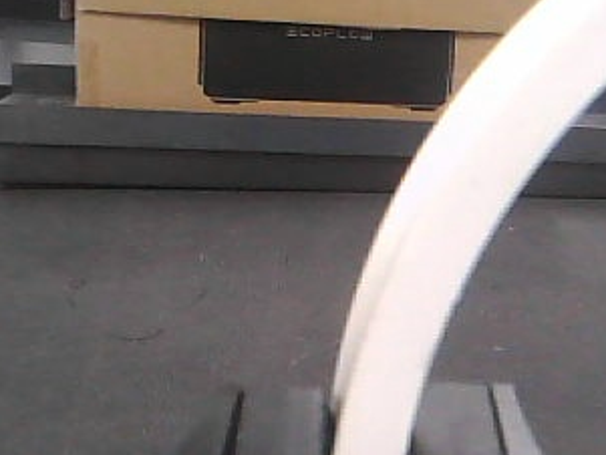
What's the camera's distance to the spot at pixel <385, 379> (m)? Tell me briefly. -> About 0.092 m from the camera.
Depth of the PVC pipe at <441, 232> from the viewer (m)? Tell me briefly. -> About 0.091 m.
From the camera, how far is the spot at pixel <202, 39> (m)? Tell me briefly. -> 0.897 m, roughly.
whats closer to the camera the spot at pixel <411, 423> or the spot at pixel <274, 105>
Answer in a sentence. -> That's the spot at pixel <411, 423>.
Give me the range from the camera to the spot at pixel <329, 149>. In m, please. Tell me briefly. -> Maybe 0.918 m.
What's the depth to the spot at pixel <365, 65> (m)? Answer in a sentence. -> I'd say 0.918 m.
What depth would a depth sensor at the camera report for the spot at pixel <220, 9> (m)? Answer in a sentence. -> The spot at pixel <220, 9> sits about 0.888 m away.
